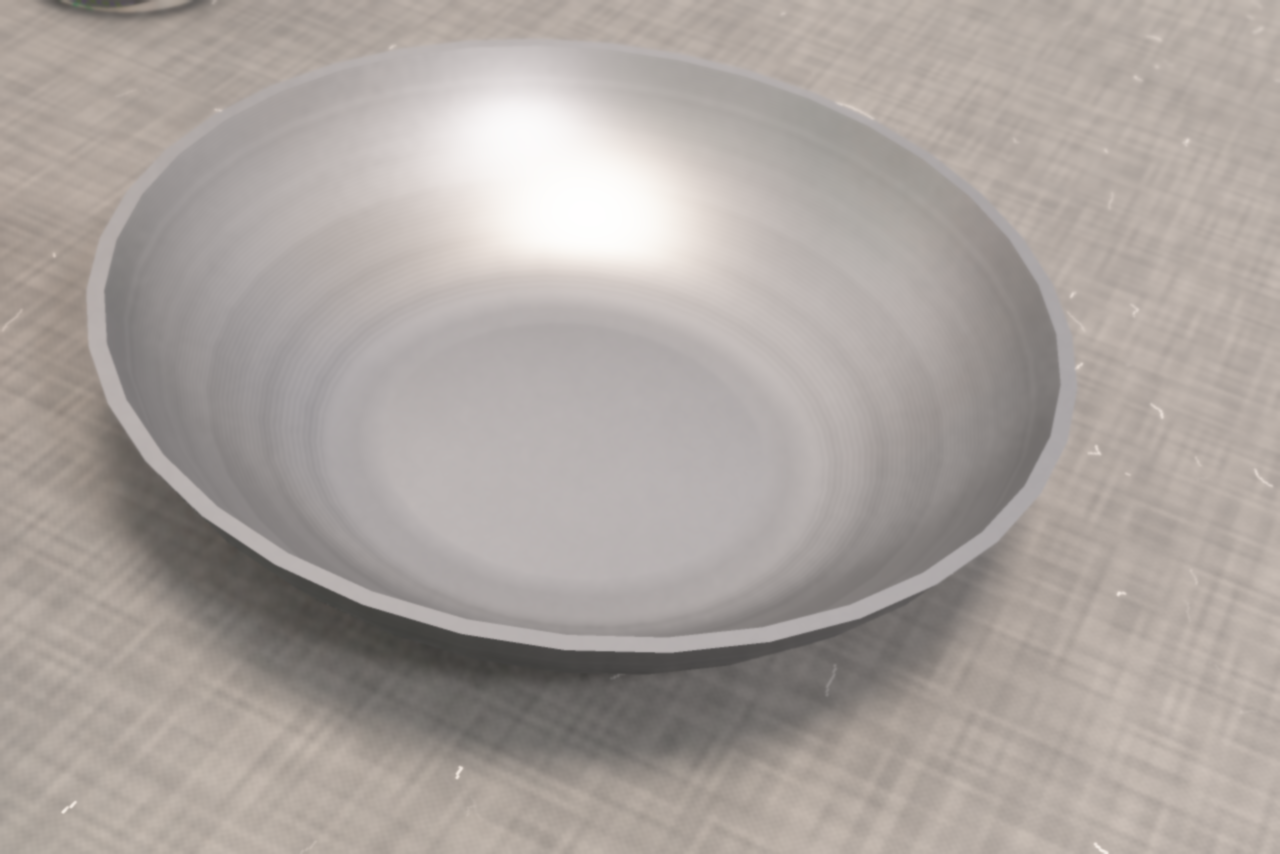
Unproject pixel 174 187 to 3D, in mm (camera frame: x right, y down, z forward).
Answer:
(-89, -46, 363)

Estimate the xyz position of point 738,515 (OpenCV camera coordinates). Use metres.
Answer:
(0.019, 0.017, 0.361)

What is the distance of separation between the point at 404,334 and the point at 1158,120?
0.22 meters

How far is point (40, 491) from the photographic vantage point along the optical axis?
35.2cm

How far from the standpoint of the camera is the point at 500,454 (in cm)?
36.7

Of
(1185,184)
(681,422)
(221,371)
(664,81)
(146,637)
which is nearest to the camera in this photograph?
(146,637)

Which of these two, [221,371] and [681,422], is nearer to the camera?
[221,371]

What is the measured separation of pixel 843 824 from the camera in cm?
31.3

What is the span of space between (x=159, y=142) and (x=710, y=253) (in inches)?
5.26

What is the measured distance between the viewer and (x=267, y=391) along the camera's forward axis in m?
0.36

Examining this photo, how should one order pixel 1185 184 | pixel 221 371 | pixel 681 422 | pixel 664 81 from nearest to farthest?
1. pixel 221 371
2. pixel 681 422
3. pixel 664 81
4. pixel 1185 184

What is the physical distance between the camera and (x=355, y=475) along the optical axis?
35.7cm

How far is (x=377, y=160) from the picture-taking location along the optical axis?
0.40 m

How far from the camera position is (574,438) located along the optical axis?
373 millimetres

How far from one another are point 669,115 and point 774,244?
37 millimetres

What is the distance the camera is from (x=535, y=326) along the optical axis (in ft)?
1.30

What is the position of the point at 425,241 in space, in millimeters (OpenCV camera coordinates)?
(-45, -39, 402)

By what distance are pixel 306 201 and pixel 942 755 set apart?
6.70 inches

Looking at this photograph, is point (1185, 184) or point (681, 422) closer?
point (681, 422)

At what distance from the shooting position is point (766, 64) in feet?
1.63

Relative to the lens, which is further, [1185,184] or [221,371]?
[1185,184]

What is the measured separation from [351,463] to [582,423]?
0.05 metres

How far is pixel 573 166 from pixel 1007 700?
0.501 feet
